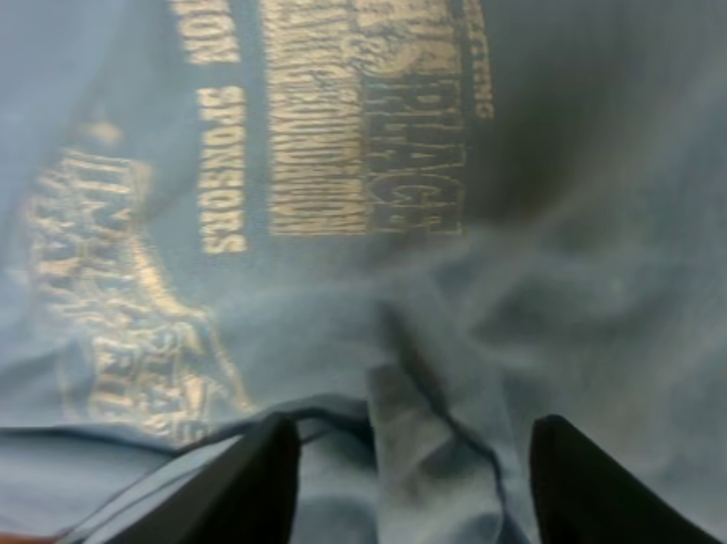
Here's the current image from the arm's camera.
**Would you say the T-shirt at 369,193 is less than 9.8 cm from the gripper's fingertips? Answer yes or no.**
Yes.

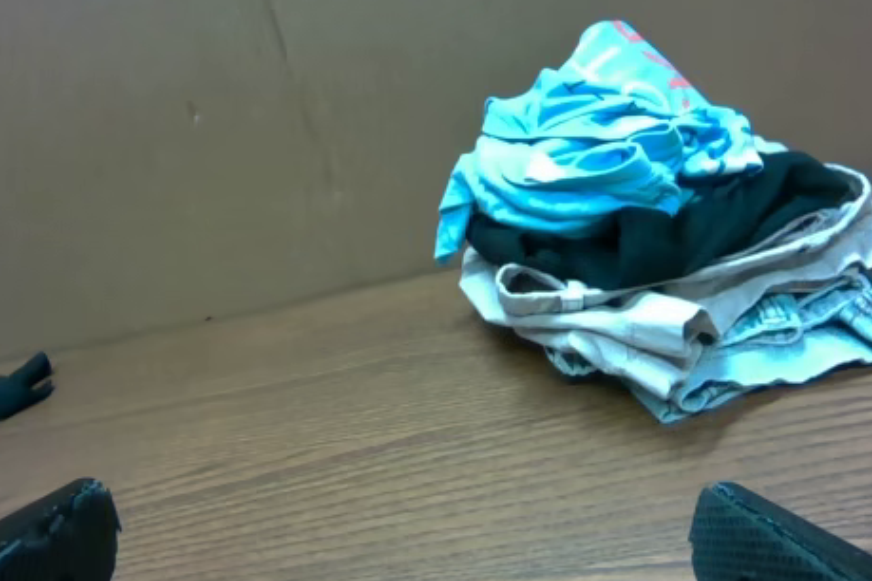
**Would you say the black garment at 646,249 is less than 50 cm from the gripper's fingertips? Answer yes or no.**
Yes.

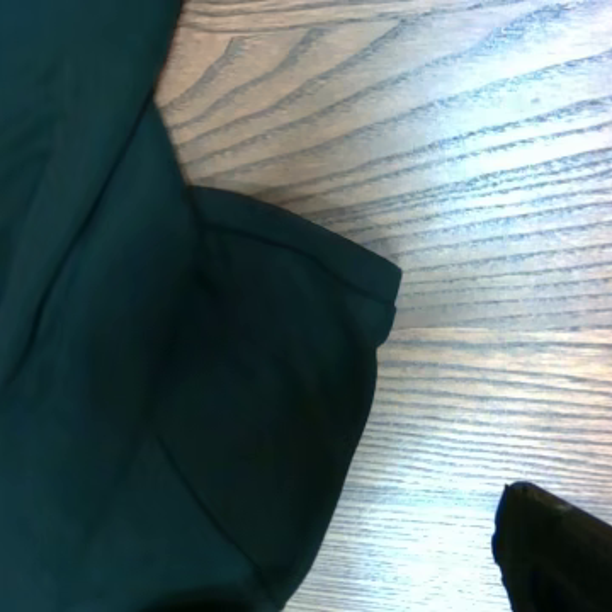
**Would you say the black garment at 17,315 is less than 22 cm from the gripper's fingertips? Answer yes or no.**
Yes.

